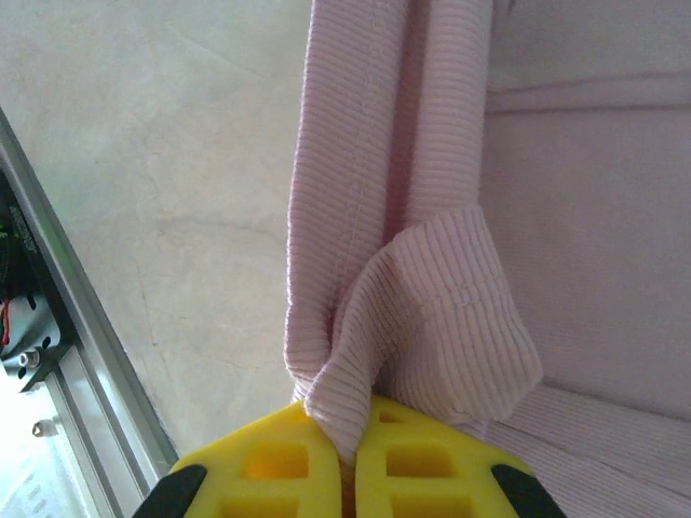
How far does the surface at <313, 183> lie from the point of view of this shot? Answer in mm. 90 mm
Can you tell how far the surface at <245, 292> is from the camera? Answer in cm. 22.4 cm
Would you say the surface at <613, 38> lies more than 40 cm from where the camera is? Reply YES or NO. NO
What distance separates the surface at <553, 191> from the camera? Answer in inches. 6.4 in
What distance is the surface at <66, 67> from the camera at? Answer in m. 0.310 m
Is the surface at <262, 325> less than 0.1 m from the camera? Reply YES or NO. NO
